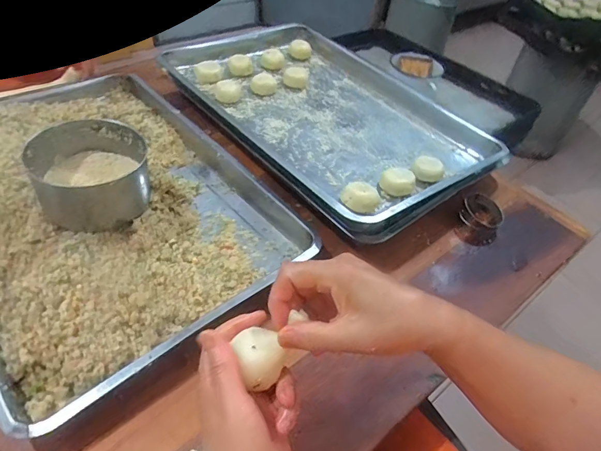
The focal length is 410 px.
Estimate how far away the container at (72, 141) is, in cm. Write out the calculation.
Edge pixels: (22, 160), (147, 160)
Actual size ≈ 16.2 cm
Size in the image = 147 − 22 = 125 px
Depth = focal length × actual size ÷ size in the image = 410 × 16.2 ÷ 125 = 53.1 cm
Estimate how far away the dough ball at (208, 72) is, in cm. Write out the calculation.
Edge pixels: (193, 71), (223, 71)
Actual size ≈ 6.0 cm
Size in the image = 223 − 193 = 30 px
Depth = focal length × actual size ÷ size in the image = 410 × 6.0 ÷ 30 = 82.0 cm
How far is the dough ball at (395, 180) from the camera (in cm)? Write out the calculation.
Edge pixels: (378, 182), (415, 182)
Actual size ≈ 5.7 cm
Size in the image = 415 − 378 = 37 px
Depth = focal length × actual size ÷ size in the image = 410 × 5.7 ÷ 37 = 63.2 cm
